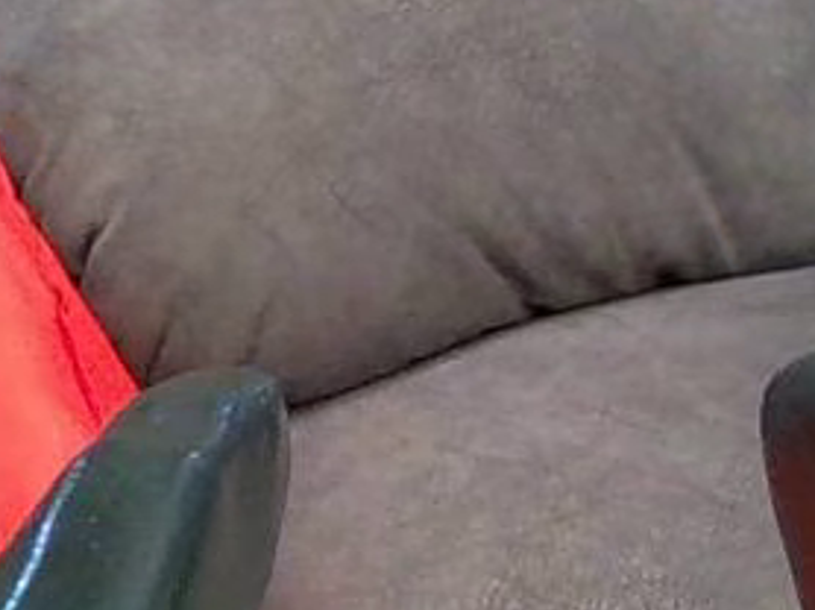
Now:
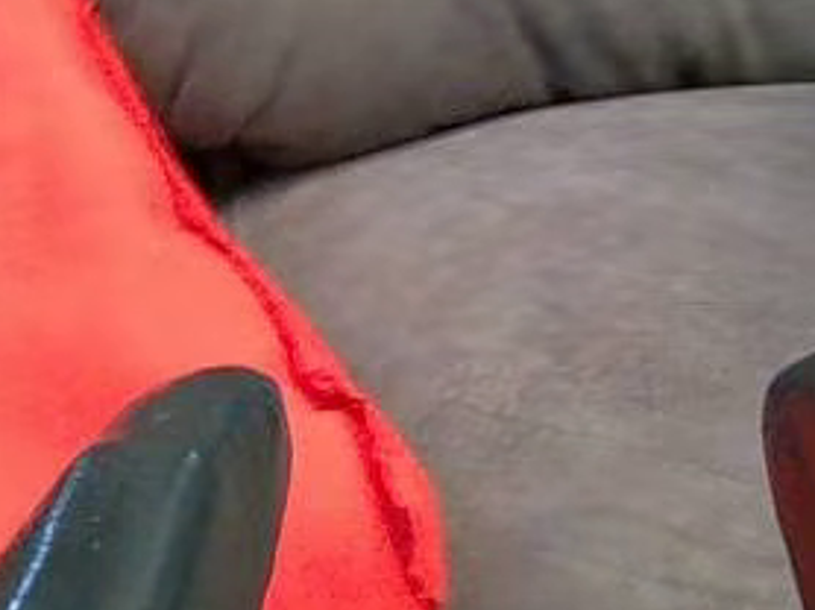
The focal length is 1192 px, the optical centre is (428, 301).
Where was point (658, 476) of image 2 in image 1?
out of view
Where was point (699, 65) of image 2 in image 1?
[675, 267]
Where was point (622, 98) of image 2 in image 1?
[600, 308]
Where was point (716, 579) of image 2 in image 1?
out of view
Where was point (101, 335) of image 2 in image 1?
out of view
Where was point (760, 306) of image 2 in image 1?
[714, 579]
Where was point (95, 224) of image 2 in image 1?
hidden
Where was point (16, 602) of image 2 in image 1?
on the gripper
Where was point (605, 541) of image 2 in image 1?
out of view
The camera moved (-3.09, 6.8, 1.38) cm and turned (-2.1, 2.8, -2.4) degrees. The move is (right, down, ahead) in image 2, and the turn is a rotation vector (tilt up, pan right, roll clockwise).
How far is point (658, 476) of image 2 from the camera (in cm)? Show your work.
In image 1: out of view, so can't triangulate
Estimated depth ~ 28.6 cm
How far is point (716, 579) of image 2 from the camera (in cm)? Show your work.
In image 1: out of view, so can't triangulate
Estimated depth ~ 26.4 cm
